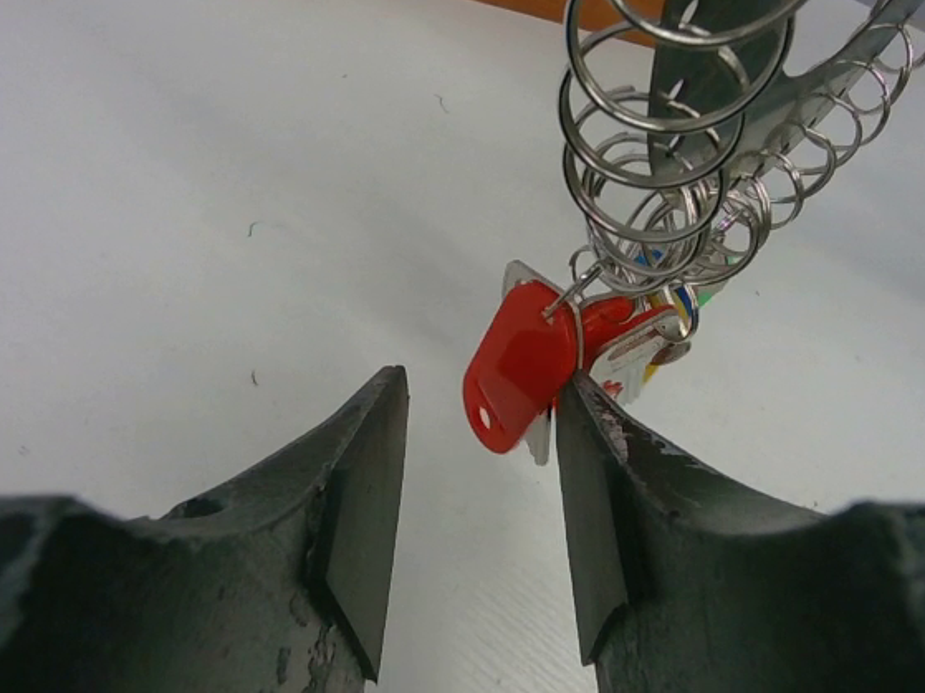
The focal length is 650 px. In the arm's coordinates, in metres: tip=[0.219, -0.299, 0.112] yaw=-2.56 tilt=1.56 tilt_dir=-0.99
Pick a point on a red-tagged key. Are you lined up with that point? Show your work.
Red-tagged key: pixel (522, 363)
Spot straight below the gripper: (479, 378)
Offset right in the picture ≈ 0.008 m
Offset up in the picture ≈ -0.002 m
Picture right, in the arm's axes = (cos(yaw), sin(yaw)) = (cos(-2.56), sin(-2.56)) = (-0.836, -0.549)
Picture up, in the arm's axes = (-sin(yaw), cos(yaw)) = (0.549, -0.836)
Move = offset right * picture right + offset up * picture up = 0.008 * (-0.836, -0.549) + (-0.002) * (0.549, -0.836) = (-0.008, -0.003) m
New position = tip + move = (0.219, -0.299) + (-0.008, -0.003) = (0.211, -0.302) m
Distance to move = sqrt((-0.008)^2 + (-0.003)^2) = 0.009 m
Lined up (within 0.02 m)? 0.009 < 0.02, so yes
